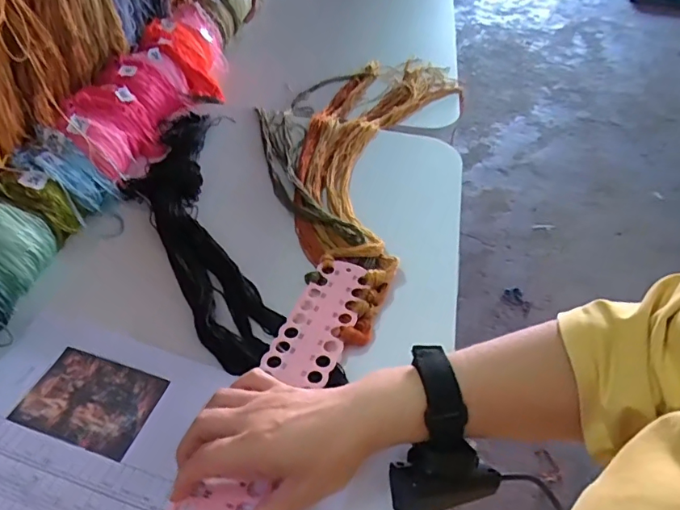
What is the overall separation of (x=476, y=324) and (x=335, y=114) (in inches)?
49.76

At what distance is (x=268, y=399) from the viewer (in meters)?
0.351

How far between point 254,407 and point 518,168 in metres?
2.585

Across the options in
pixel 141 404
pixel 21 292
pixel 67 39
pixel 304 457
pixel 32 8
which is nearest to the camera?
pixel 304 457

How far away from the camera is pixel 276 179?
60.1 cm

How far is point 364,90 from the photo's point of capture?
2.623 feet

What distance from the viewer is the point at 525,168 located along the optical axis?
8.697 ft

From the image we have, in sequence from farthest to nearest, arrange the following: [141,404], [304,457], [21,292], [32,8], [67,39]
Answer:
[67,39] > [32,8] > [21,292] > [141,404] > [304,457]

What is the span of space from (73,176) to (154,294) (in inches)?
6.30

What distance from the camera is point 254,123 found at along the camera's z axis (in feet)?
2.242

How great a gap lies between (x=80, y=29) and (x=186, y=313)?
1.189 ft

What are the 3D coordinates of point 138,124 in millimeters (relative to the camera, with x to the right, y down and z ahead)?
(-240, -155, 609)

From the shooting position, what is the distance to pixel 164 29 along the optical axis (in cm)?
72.4

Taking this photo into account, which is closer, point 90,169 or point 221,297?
point 221,297

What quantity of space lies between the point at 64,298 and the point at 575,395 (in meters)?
0.414

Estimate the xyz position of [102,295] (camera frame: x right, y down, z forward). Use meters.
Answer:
(-0.214, 0.037, 0.459)

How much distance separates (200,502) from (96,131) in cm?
40.1

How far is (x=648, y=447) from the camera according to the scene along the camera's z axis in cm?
23.4

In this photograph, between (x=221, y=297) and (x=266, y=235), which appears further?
(x=266, y=235)

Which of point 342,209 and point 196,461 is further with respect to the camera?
point 342,209

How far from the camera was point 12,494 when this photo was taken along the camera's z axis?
0.339 metres

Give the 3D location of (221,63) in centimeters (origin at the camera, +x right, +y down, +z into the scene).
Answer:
(-18.5, -30.0, 80.0)

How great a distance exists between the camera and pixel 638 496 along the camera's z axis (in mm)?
214
